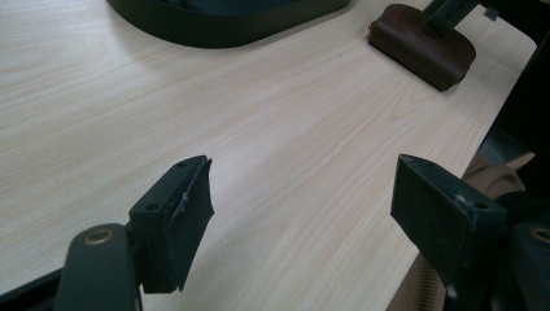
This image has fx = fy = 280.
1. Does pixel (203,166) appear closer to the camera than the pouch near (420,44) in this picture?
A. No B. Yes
B. Yes
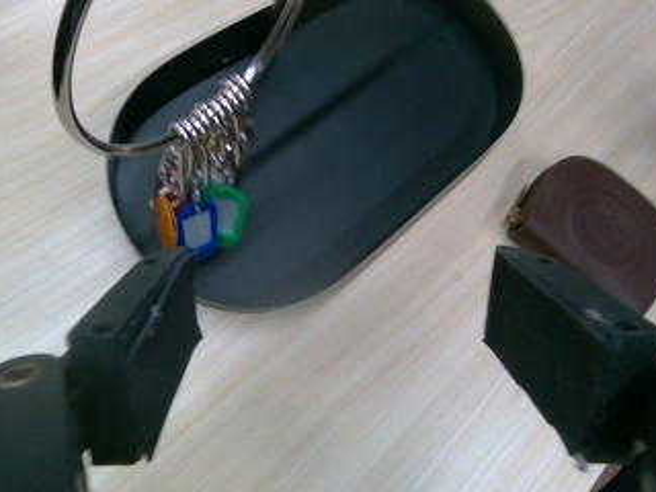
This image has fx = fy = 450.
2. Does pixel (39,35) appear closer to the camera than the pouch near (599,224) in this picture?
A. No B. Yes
B. Yes
